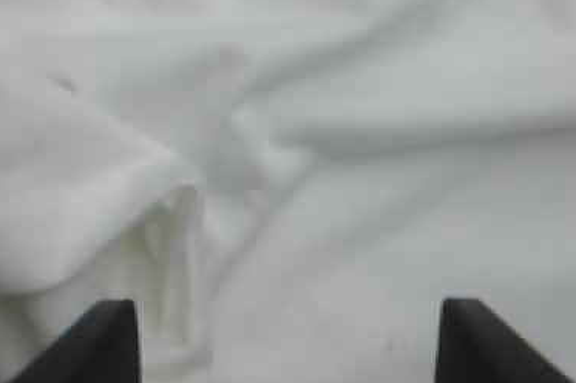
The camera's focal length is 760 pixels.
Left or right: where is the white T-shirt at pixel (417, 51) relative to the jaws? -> I'd say right.
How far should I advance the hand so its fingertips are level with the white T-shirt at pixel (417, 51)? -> Still 0.134 meters.
